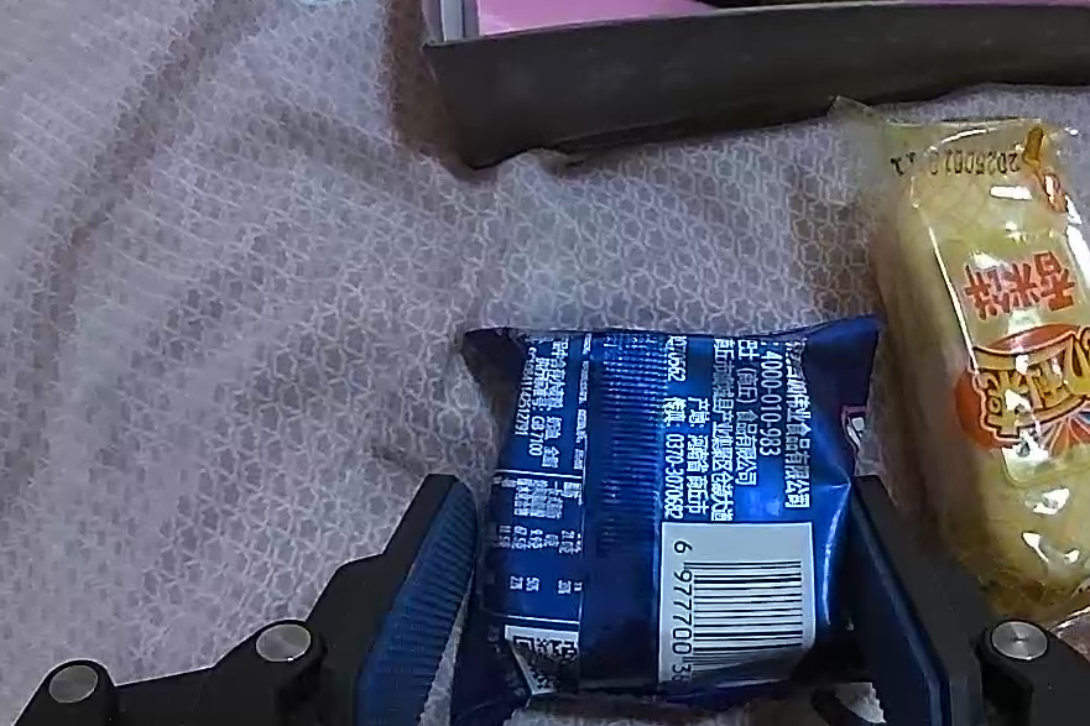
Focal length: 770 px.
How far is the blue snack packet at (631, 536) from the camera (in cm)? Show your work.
True size ≈ 5.2 cm
Opposite edges: (480, 536), (839, 536)
Apparent size = 839 - 480 = 359 px
Depth = focal length * true size / apparent size = 770 * 5.2 / 359 = 11.2 cm
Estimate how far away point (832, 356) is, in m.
0.116
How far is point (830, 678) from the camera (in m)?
0.104
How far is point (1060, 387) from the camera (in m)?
0.109
